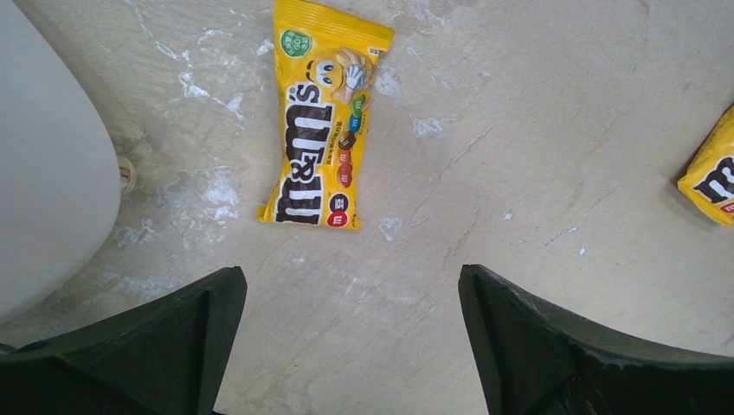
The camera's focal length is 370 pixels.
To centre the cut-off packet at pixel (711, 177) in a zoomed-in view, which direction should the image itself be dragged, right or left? Left
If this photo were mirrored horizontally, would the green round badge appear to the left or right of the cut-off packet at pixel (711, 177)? Right
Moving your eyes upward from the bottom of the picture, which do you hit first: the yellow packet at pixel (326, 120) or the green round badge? The yellow packet
